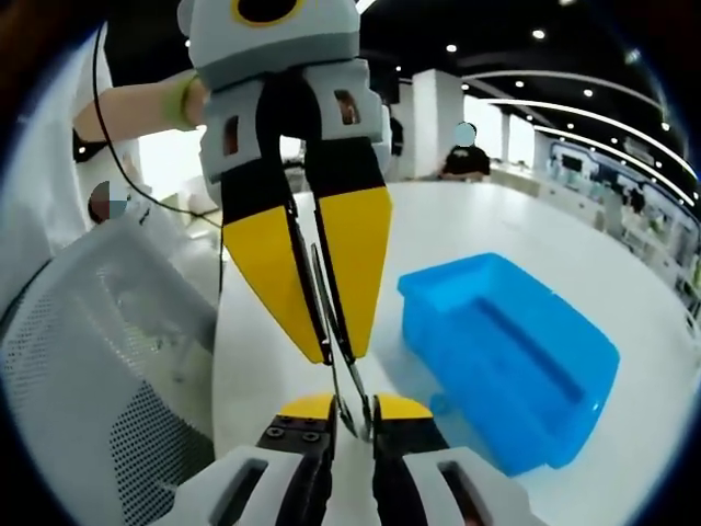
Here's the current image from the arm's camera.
Is the tweezers at <345, 388> further away from the camera than pixel <546, 214>? Yes or no? no
distance camera pixel <413, 370>
Roughly is fine. Pixel <413, 370> appears at a camera distance of 16 cm.
So how much further back is pixel <496, 156> than pixel <363, 133>, then? Roughly is fine. The depth of pixel <496, 156> minus the depth of pixel <363, 133> comes out to 414 cm.
